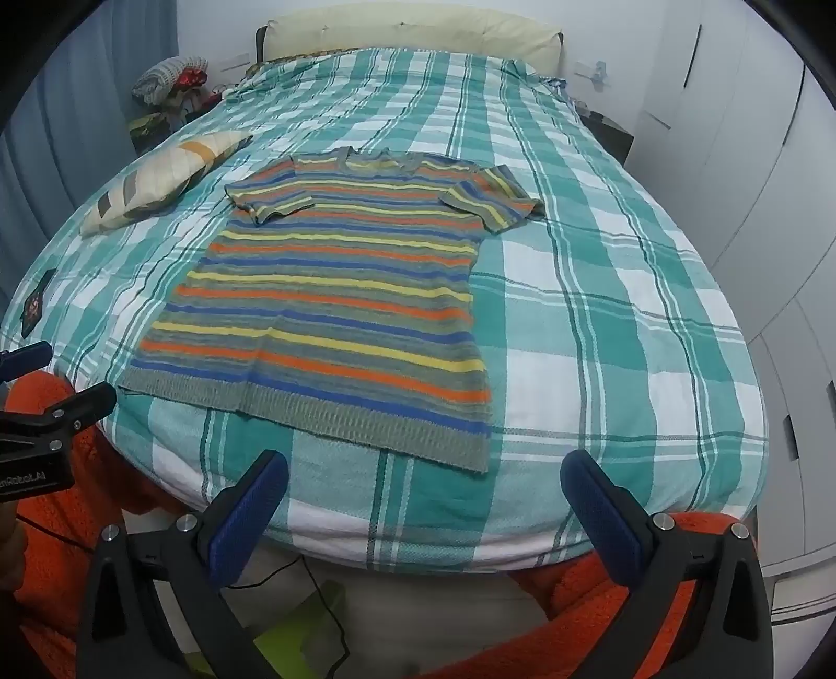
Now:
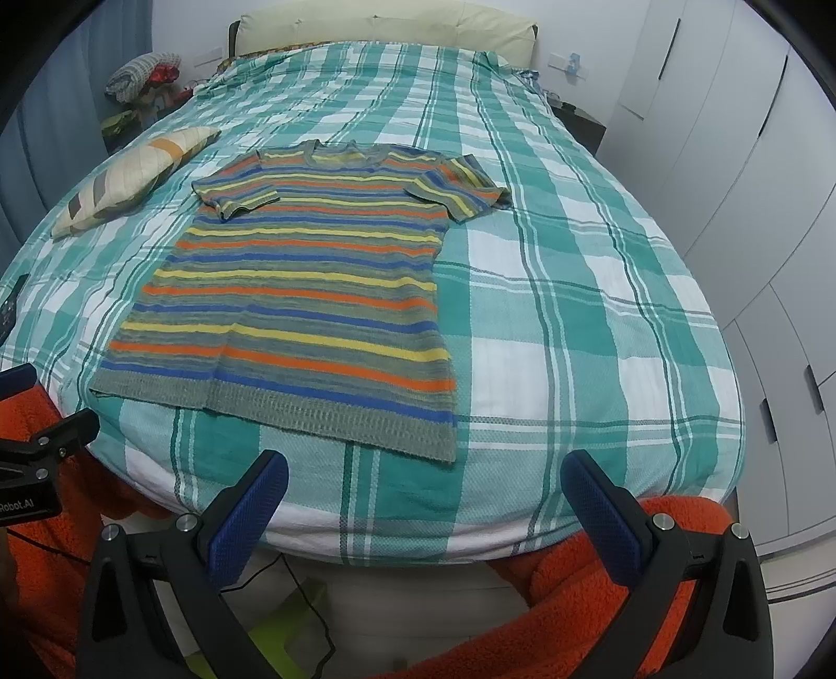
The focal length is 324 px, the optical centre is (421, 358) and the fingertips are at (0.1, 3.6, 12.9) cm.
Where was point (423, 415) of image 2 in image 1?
[457, 426]
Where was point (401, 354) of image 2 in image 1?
[436, 364]
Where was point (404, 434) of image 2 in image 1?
[438, 444]
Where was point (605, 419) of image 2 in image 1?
[635, 433]
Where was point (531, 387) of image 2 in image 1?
[563, 399]
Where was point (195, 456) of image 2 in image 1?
[225, 457]
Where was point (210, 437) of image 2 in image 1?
[242, 440]
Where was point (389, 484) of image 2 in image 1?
[420, 492]
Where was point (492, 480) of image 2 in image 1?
[521, 491]
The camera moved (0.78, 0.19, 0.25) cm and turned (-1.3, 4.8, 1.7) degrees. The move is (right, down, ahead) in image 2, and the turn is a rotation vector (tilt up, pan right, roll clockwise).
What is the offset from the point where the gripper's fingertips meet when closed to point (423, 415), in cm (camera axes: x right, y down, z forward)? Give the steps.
In image 1: (457, 426)
Lens distortion: small
Corrected for the turn = (457, 426) rotated by (1.3, -4.8, -1.7) degrees = (431, 417)
Parallax in x = 431 − 423 = 8 px, too small to triangulate
Estimated depth ≈ 25.8 cm
Right of the camera = (x − centre x) × depth ÷ focal length = (423 − 421) × 25.8 ÷ 324 = 0.2 cm
Down from the camera = (y − centre y) × depth ÷ focal length = (415 − 358) × 25.8 ÷ 324 = 4.5 cm
Offset = (right, down, depth) − fingertips = (0.2, 4.5, 25.8) − (0.1, 3.6, 12.9) = (0.1, 0.9, 12.9) cm
Between the fingers? no
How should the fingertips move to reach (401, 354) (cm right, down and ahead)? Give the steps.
In image 1: (436, 364)
Lens distortion: small
Corrected for the turn = (436, 364) rotated by (1.3, -4.8, -1.7) degrees = (409, 357)
Parallax in x = 409 − 401 = 8 px, too small to triangulate
Estimated depth ≈ 28.2 cm
Right of the camera = (x − centre x) × depth ÷ focal length = (401 − 421) × 28.2 ÷ 324 = -1.7 cm
Down from the camera = (y − centre y) × depth ÷ focal length = (354 − 358) × 28.2 ÷ 324 = -0.3 cm
Offset = (right, down, depth) − fingertips = (-1.7, -0.3, 28.2) − (0.1, 3.6, 12.9) = (-1.8, -3.9, 15.3) cm
Between the fingers? no
